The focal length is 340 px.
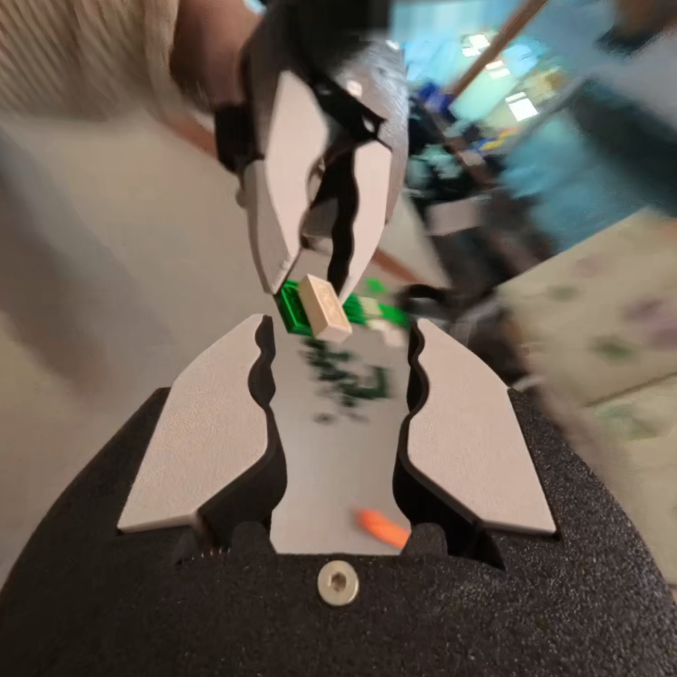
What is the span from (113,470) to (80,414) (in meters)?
0.187

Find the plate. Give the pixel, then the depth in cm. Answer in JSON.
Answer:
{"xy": [293, 306], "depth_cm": 16.3}

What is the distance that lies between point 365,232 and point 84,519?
0.534ft

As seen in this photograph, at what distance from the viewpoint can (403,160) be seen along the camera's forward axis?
0.650 feet

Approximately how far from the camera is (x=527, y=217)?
4.746 metres

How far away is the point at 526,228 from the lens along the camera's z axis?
4709 millimetres

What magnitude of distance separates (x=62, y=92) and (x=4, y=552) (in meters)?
0.270

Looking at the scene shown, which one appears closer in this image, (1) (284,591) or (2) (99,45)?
(1) (284,591)

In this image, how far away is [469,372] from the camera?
9.6 centimetres

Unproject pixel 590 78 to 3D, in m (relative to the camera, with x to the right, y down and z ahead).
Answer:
(3.304, -3.393, 4.536)

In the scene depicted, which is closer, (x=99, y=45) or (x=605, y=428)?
(x=99, y=45)

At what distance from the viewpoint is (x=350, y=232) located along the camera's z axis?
0.179 m

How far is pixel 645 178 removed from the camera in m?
3.759

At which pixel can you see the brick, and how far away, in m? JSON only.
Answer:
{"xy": [326, 308], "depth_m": 0.161}

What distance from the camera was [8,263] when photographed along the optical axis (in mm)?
238

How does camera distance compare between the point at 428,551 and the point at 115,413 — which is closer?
the point at 428,551

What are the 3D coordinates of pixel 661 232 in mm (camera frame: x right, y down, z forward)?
(378, -124, 401)

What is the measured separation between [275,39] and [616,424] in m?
0.407

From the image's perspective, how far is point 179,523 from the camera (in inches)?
2.37
